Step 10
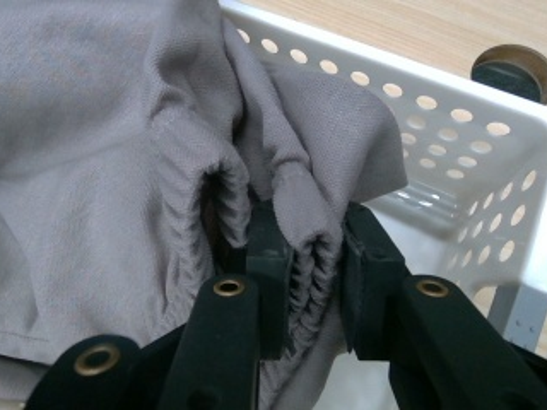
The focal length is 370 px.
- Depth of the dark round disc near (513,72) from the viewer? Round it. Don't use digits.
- Twenty-three centimetres.
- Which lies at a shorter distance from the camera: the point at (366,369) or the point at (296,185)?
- The point at (296,185).
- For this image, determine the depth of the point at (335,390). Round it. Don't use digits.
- Nineteen centimetres.
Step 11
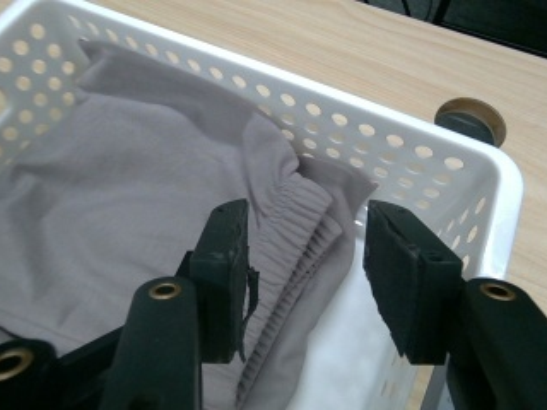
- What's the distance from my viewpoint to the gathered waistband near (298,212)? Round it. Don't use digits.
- Twenty centimetres.
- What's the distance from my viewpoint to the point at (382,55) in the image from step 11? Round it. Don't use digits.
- Twenty-nine centimetres.
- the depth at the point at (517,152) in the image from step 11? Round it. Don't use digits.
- Twenty-five centimetres.
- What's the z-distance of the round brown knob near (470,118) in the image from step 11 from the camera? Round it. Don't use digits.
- Twenty-seven centimetres.
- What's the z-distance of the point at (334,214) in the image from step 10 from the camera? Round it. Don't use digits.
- Nine centimetres.
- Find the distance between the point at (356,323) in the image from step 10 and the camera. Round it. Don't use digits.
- Eight centimetres.
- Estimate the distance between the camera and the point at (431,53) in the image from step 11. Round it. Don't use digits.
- Twenty-nine centimetres.
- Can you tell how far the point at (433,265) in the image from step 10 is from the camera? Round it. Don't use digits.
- Twenty centimetres.
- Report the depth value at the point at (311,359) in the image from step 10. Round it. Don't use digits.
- Nine centimetres.
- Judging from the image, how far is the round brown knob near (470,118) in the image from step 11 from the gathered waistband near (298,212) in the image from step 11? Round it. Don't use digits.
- Sixteen centimetres.
